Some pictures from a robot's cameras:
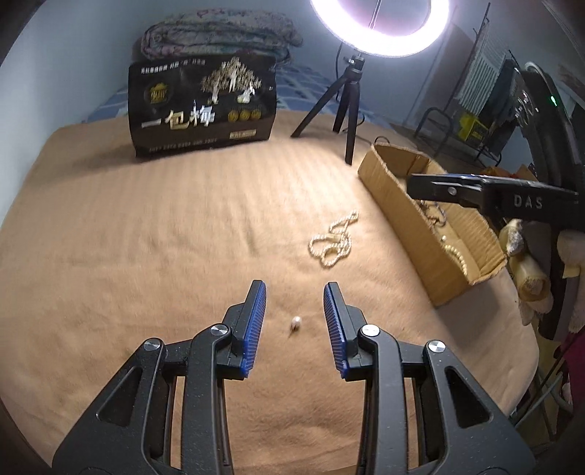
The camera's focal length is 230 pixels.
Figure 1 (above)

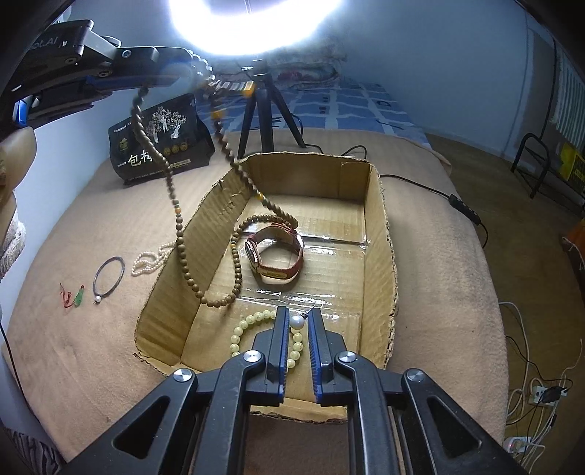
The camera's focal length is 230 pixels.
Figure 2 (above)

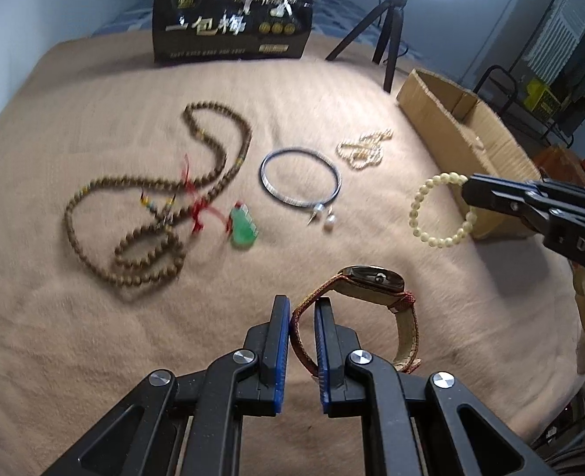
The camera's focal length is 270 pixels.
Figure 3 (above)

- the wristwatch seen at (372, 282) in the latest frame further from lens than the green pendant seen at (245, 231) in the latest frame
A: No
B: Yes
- A
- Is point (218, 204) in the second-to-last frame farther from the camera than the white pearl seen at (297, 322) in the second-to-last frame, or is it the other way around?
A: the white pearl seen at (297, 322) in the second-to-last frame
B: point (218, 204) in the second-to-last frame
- B
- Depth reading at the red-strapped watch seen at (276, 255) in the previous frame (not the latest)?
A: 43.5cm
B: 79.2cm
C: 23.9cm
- C
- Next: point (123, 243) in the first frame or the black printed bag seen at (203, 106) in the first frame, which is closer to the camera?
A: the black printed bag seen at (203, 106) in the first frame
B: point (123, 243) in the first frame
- B
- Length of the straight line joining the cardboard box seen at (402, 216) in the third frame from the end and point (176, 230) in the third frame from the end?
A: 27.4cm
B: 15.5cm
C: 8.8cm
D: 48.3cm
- A
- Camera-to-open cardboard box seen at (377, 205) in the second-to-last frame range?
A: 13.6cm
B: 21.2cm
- B
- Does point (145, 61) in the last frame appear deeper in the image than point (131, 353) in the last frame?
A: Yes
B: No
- A
